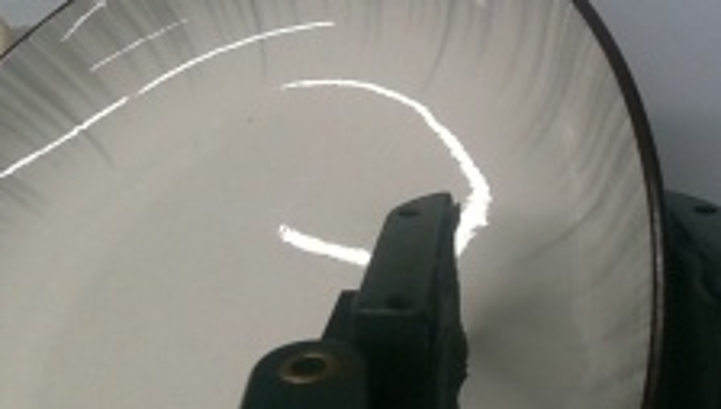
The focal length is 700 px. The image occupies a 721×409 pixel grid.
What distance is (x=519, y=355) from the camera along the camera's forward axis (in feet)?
0.353

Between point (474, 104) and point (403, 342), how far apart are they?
6.2 cm

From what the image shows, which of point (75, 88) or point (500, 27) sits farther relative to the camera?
point (75, 88)

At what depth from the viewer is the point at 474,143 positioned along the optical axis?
0.395 ft

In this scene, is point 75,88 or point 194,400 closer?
point 194,400

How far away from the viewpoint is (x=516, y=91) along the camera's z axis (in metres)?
0.106

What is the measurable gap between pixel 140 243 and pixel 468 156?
8.8cm

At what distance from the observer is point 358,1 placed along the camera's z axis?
14.9 centimetres

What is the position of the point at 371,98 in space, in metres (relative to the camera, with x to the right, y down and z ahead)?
(0.003, -0.023, 0.153)

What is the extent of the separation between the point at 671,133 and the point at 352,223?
2.49 inches

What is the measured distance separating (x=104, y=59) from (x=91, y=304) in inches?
2.29

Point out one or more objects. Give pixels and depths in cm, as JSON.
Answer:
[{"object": "plate", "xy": [207, 220], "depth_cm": 16.6}]

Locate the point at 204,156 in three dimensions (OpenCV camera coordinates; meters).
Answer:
(-0.036, -0.011, 0.175)

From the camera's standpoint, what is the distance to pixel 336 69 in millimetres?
158

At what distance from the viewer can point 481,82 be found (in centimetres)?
11.7

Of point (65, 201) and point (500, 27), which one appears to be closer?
point (500, 27)

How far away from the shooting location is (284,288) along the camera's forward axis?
14.5 centimetres

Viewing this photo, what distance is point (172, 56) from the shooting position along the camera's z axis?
177 mm
